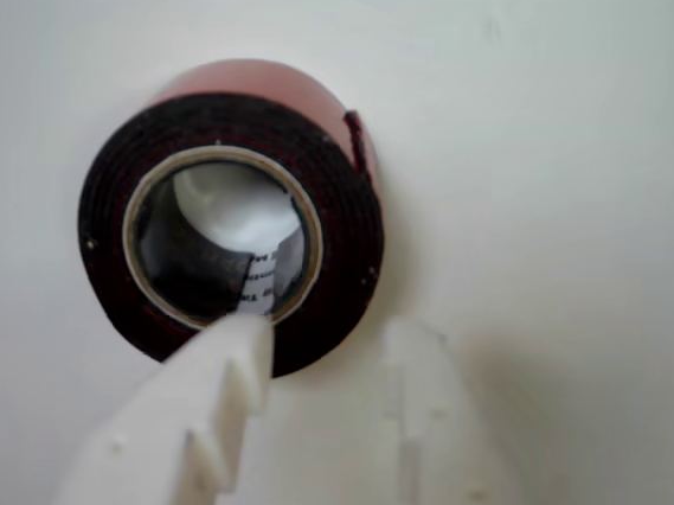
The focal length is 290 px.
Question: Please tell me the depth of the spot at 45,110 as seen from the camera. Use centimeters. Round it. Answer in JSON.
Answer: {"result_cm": 13}

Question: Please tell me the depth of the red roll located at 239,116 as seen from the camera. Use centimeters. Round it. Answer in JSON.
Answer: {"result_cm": 10}

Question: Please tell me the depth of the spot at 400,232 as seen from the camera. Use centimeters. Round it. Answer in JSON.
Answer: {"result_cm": 14}

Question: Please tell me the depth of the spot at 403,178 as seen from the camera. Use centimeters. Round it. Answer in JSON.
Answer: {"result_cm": 13}

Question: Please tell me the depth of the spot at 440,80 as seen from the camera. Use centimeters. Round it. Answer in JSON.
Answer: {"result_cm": 13}

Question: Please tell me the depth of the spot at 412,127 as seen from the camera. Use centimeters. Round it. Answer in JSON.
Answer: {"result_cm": 13}

